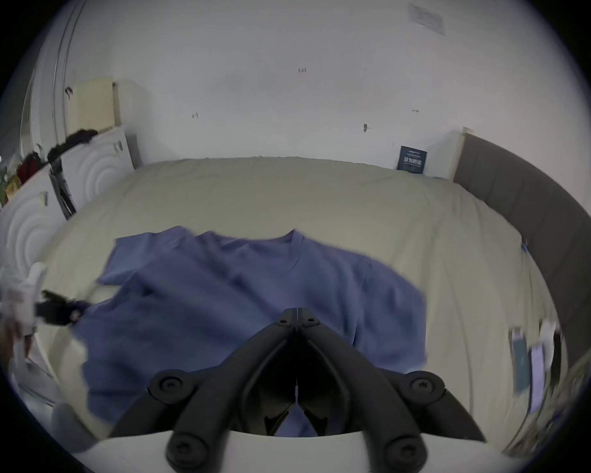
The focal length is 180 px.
From the lens, the point at column 269, row 132 is about 90 cm away.
Between the point at column 366, row 343 and the point at column 278, row 241, the distance is 23 cm.
The estimated depth of the point at column 279, row 243 from the camera is 34 cm.
The scene depth at the point at column 278, row 241 is 35 cm.
